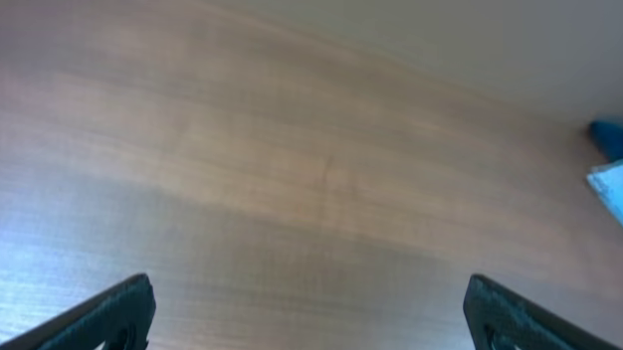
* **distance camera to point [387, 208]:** 37 cm
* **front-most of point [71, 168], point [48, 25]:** Point [71, 168]
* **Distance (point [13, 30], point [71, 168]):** 21 cm
